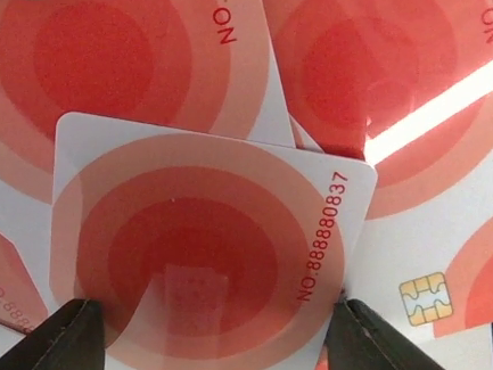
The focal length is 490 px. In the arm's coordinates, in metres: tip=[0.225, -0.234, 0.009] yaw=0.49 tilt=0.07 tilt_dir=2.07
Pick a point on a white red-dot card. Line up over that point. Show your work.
White red-dot card: pixel (202, 240)
Going straight down, the gripper lands at: (217, 320)
Offset right in the picture: about -0.003 m
Offset up in the picture: about 0.018 m
Picture right, in the arm's axes = (cos(yaw), sin(yaw)) = (cos(0.49), sin(0.49)) = (0.882, 0.471)
Picture up, in the arm's axes = (-sin(yaw), cos(yaw)) = (-0.471, 0.882)
Move = offset right * picture right + offset up * picture up = -0.003 * (0.882, 0.471) + 0.018 * (-0.471, 0.882) = (-0.011, 0.014) m
New position = tip + move = (0.225, -0.234) + (-0.011, 0.014) = (0.214, -0.220) m
Distance to move = sqrt((-0.011)^2 + 0.014^2) = 0.018 m
Lined up before the move (within 0.02 m)? 0.018 < 0.02, so yes
